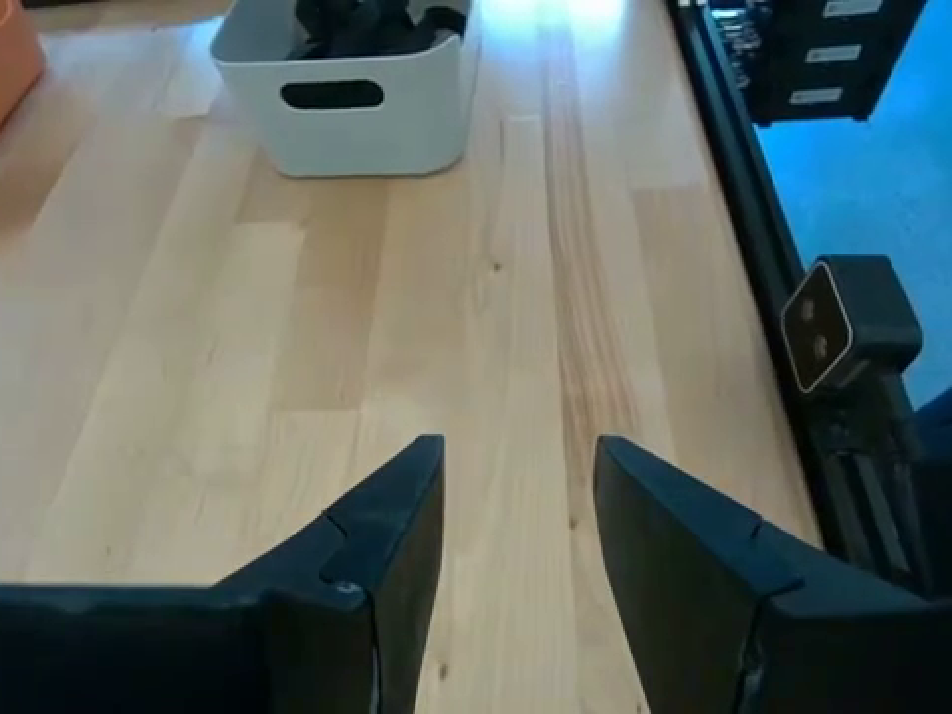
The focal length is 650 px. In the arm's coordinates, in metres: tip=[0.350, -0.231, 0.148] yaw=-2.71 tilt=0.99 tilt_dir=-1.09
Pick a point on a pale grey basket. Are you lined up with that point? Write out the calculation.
Pale grey basket: pixel (403, 135)
Where the gripper would land, going straight down: (516, 670)
Gap right in the picture ≈ -0.048 m
Gap up in the picture ≈ 0.270 m
Picture right, in the arm's axes = (cos(yaw), sin(yaw)) = (cos(-2.71), sin(-2.71)) = (-0.908, -0.418)
Picture up, in the arm's axes = (-sin(yaw), cos(yaw)) = (0.418, -0.908)
Move = gap right × picture right + gap up × picture up = -0.048 × (-0.908, -0.418) + 0.270 × (0.418, -0.908) = (0.156, -0.225) m
Target = tip + move = (0.350, -0.231) + (0.156, -0.225) = (0.506, -0.456) m
Length of the move = √(0.156² + (-0.225)²) = 0.274 m
Lined up (within 0.02 m)? 0.274 ≥ 0.02, so no
